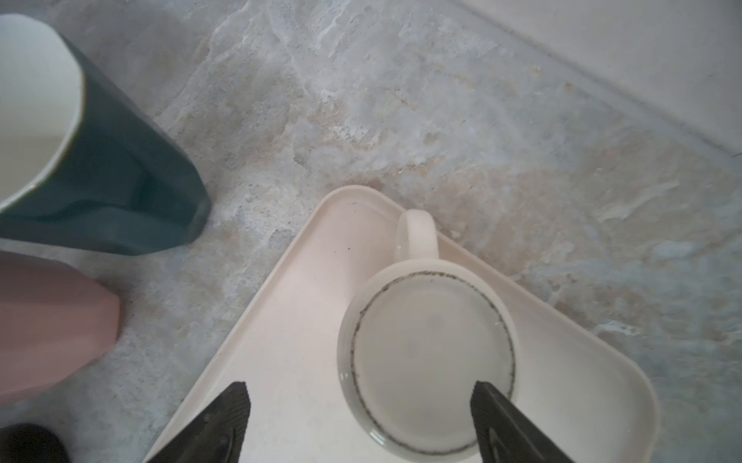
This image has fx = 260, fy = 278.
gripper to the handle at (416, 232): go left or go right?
right
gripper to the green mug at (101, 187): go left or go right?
left
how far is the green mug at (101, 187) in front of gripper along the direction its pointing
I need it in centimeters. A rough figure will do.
5
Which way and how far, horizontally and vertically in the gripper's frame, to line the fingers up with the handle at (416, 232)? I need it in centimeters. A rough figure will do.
right by 3, then up by 3
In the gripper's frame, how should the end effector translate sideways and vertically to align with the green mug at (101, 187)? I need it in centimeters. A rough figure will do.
left by 11, then up by 6
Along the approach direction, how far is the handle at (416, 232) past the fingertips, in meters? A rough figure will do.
0.07
